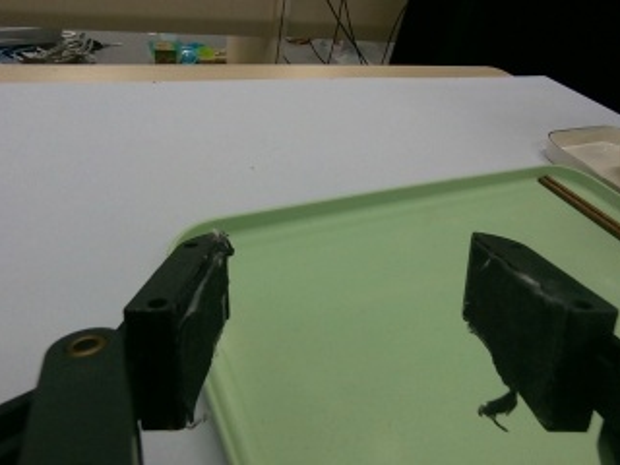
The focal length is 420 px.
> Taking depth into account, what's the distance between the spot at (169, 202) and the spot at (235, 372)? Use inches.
Approximately 5.2in
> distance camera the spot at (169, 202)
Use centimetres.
Approximately 27.4cm
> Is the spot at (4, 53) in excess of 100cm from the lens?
Yes
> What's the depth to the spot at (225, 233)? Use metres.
Approximately 0.255m
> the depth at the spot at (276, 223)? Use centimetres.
Approximately 27.0cm
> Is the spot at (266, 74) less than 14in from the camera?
No
